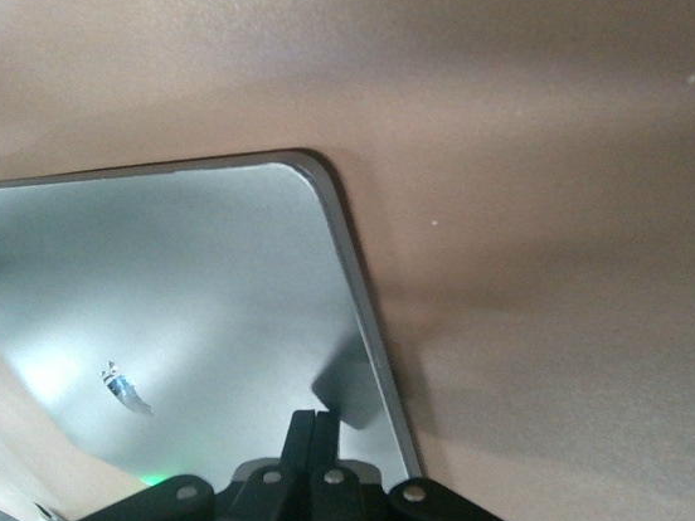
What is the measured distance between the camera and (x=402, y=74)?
0.103 metres

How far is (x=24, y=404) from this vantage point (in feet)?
1.420

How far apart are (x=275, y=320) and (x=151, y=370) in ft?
0.332

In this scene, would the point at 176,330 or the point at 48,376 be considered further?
the point at 48,376

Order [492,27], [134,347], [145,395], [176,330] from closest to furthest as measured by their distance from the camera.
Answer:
[492,27], [176,330], [134,347], [145,395]

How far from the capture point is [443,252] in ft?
0.403

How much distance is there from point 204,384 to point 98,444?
193 millimetres

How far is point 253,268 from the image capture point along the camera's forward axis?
0.150 meters

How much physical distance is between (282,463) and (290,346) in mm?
46

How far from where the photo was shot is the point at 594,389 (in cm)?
12.3

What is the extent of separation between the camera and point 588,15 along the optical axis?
8.2 centimetres

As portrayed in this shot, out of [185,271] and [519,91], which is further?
[185,271]

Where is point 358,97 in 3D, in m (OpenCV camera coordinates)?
(0.002, -0.037, 0.111)

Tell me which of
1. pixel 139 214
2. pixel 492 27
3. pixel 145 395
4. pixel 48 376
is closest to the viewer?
pixel 492 27

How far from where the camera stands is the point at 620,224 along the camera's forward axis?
9.8 cm

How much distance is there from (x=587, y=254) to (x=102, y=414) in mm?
298

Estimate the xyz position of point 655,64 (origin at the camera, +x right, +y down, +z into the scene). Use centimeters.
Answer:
(5.2, -3.3, 8.1)

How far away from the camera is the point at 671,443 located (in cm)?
12.1

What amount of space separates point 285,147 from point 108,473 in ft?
1.343

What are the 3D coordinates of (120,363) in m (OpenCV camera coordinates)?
(-0.113, 0.051, 0.241)

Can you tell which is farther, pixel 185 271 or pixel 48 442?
pixel 48 442

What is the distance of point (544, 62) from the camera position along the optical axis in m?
0.089

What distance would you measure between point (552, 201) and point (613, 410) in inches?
2.40
